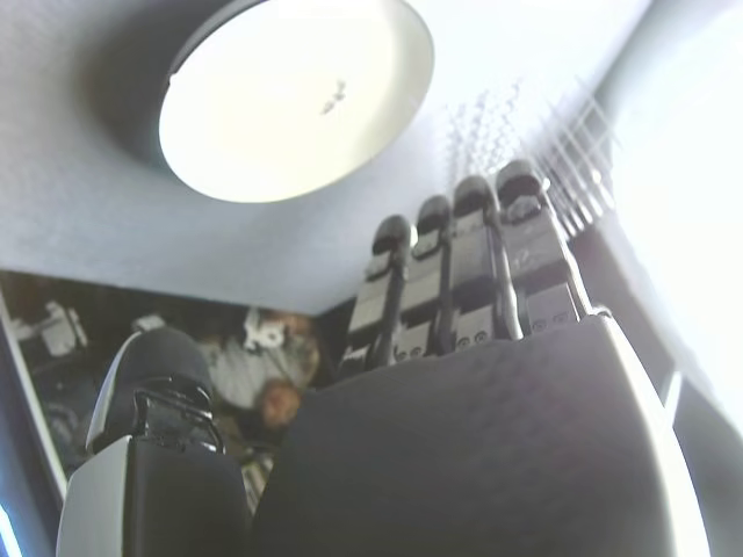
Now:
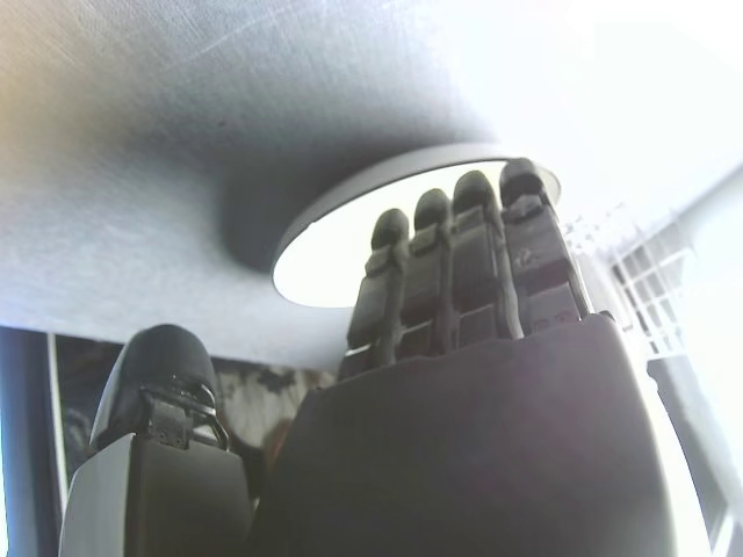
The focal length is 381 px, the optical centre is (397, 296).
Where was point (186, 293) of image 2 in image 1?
[98, 207]
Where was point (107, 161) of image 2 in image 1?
out of view
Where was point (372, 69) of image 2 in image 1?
out of view
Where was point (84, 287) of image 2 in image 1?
out of view
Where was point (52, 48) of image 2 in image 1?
out of view
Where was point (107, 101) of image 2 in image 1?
out of view
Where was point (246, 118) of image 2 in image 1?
out of view
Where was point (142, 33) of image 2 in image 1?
out of view
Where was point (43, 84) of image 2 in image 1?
out of view
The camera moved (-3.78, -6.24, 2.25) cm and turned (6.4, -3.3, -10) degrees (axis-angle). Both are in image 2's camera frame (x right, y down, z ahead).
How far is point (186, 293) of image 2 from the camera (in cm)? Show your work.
Match in image 1: (98, 207)
Lens distortion: small
Corrected for the turn = (98, 207) rotated by (-6.4, 3.3, 10) degrees = (154, 208)
Disparity in y = 208 - 293 = -85 px
Pixels from centre = 208 - 296 = -88 px
Depth = (focal length * move down - pixels from centre * move ahead) / disparity = (381 * (-6.24) - (-88) * 2.25) / (-85) = (-2377.44 - (-198)) / (-85) = -2179.44 / (-85) = 25.6 cm
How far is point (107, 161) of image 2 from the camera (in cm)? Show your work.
Match in image 1: out of view, so can't triangulate
Depth ≈ 13.9 cm
